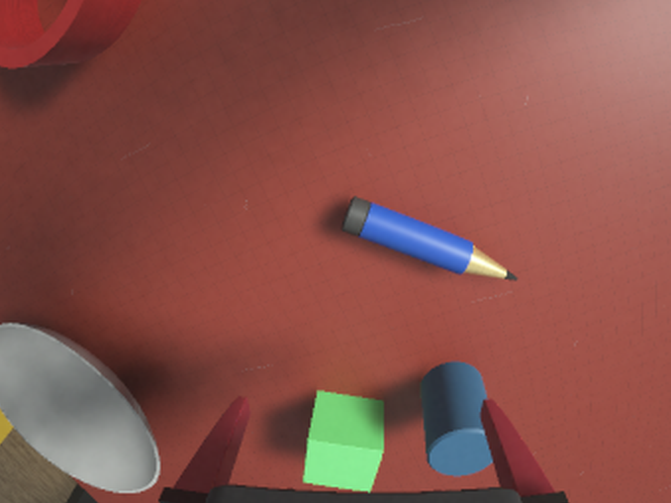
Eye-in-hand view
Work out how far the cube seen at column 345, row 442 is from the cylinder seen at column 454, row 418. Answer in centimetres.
Straight line: 6.8 centimetres.
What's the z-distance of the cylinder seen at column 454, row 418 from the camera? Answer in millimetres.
Roughly 203 millimetres from the viewpoint.
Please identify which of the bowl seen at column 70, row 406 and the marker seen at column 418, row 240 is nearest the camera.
The marker sits closer.
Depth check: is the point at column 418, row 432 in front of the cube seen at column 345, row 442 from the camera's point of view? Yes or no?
no
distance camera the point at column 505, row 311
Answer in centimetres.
I'd say 23.2 centimetres.
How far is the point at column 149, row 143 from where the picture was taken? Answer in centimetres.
Depth: 21.5 centimetres.
